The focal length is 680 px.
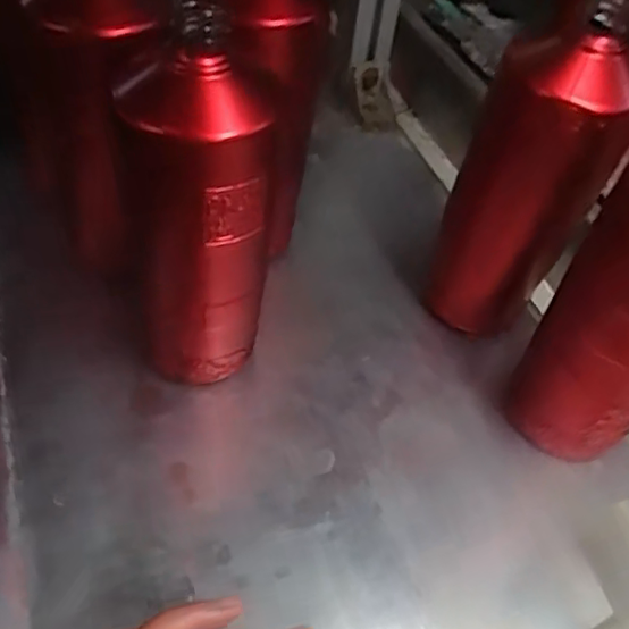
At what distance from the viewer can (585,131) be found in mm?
386

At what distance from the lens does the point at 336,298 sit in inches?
20.34

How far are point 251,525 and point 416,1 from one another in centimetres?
64.8

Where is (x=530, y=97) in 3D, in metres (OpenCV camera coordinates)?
(0.116, -0.115, 0.388)

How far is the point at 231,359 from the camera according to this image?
1.372ft

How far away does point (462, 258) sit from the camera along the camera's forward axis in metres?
0.48

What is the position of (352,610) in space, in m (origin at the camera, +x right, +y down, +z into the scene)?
(0.020, 0.155, 0.343)

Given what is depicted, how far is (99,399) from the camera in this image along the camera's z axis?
40.5 cm

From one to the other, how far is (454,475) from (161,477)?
174 mm

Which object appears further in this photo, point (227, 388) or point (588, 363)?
point (227, 388)

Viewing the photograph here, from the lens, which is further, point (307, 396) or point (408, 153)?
point (408, 153)

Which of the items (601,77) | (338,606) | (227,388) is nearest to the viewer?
(338,606)

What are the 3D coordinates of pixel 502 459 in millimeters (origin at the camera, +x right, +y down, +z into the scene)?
(116, 91, 423)

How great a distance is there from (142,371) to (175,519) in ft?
0.33

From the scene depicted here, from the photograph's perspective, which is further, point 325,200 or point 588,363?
point 325,200

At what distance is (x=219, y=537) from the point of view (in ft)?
1.17

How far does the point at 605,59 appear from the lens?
384 mm

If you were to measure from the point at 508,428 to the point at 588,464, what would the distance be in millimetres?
52

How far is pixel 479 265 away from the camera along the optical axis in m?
0.48

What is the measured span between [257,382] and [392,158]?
29.1 centimetres

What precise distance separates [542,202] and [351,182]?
22.1 centimetres

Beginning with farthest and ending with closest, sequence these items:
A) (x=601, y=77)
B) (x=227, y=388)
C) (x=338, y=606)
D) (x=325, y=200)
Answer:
(x=325, y=200) > (x=227, y=388) > (x=601, y=77) > (x=338, y=606)

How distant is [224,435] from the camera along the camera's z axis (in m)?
0.41
